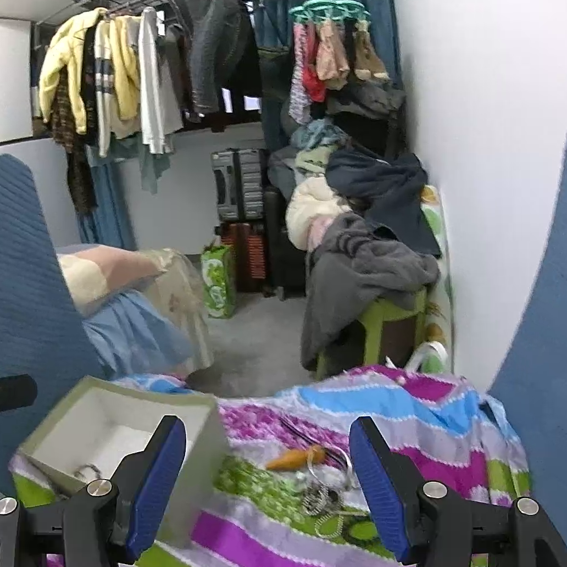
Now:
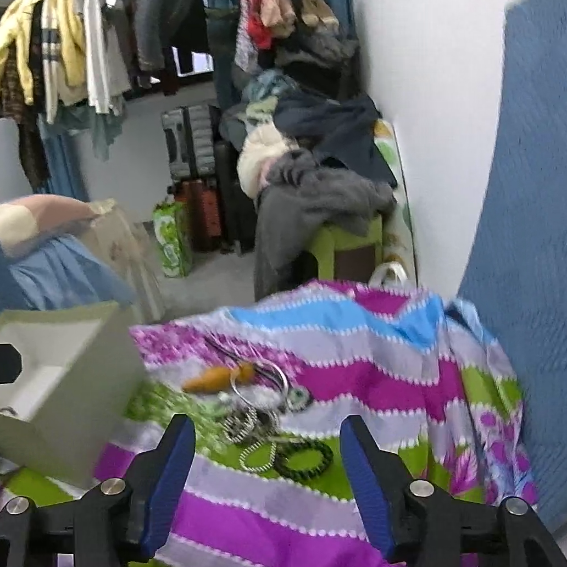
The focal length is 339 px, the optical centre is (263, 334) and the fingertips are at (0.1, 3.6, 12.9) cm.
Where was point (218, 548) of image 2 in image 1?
out of view
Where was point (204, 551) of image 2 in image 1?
out of view
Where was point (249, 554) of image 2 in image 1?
out of view
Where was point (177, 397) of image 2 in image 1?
[261, 474]
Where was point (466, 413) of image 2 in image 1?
[486, 497]
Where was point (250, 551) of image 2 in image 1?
out of view
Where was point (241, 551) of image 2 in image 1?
out of view
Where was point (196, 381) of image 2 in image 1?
[277, 461]
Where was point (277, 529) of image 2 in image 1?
out of view
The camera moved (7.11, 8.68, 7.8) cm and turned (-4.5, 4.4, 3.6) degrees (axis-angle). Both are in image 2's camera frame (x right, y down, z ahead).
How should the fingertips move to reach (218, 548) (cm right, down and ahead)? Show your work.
Match in image 1: out of view, so can't triangulate
Depth by eye: about 22.8 cm
Right of the camera: about -3.6 cm
Down from the camera: about 17.0 cm
Offset = (right, down, depth) - fingertips = (-3.6, 17.0, 22.8) - (0.1, 3.6, 12.9) = (-3.7, 13.4, 9.9) cm
Between the fingers? no
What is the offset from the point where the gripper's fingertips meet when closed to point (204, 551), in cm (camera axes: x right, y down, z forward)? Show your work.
Match in image 1: out of view, so can't triangulate
Depth by eye: about 22.6 cm
Right of the camera: about -4.7 cm
Down from the camera: about 17.3 cm
Offset = (right, down, depth) - fingertips = (-4.7, 17.3, 22.6) - (0.1, 3.6, 12.9) = (-4.8, 13.7, 9.7) cm
Between the fingers? no
